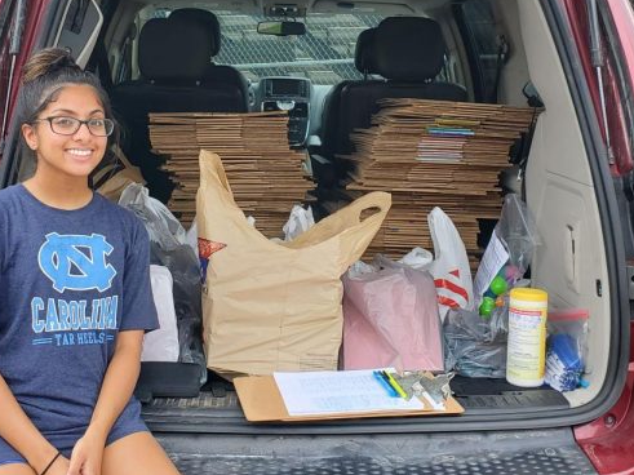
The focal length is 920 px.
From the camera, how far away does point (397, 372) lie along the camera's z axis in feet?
8.25

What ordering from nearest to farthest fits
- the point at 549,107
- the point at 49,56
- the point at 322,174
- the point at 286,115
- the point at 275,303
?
1. the point at 49,56
2. the point at 275,303
3. the point at 549,107
4. the point at 286,115
5. the point at 322,174

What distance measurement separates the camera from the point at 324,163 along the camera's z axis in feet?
14.3

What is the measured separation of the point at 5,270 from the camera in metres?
1.98

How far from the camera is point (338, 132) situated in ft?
13.8

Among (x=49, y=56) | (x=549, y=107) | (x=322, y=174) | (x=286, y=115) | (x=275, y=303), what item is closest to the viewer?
(x=49, y=56)

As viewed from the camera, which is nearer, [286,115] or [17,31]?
[17,31]

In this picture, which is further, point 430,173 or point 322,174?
point 322,174

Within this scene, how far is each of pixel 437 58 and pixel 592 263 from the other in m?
1.77

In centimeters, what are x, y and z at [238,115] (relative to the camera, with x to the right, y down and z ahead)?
(-30, -46, 347)

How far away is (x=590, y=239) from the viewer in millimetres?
2474

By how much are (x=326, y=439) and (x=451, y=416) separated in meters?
0.31

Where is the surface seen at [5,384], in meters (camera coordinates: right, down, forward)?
(-0.65, 0.31, 1.94)

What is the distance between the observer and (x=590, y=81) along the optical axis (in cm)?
241

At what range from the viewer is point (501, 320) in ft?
9.53

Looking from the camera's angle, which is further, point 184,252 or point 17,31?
point 184,252

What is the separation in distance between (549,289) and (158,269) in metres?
1.20

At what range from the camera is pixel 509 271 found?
9.90 ft

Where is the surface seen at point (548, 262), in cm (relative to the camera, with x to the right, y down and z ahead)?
(72, 8, 289)

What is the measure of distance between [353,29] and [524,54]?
1918 mm

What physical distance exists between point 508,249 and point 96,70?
189 centimetres

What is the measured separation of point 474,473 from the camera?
2.01m

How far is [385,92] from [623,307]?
204 cm
